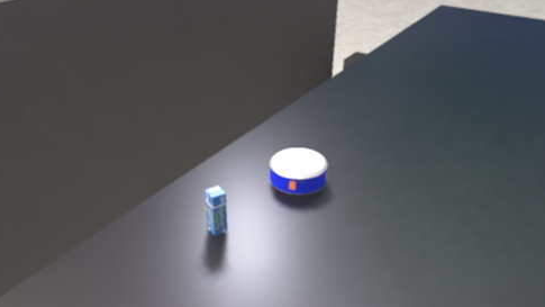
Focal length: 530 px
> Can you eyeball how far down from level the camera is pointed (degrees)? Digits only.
29
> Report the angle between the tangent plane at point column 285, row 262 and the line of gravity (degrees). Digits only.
90
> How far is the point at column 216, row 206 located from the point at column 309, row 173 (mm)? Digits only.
158
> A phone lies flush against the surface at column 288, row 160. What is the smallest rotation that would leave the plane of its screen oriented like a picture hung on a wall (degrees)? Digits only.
90
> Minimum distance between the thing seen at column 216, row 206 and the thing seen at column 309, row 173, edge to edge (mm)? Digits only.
111
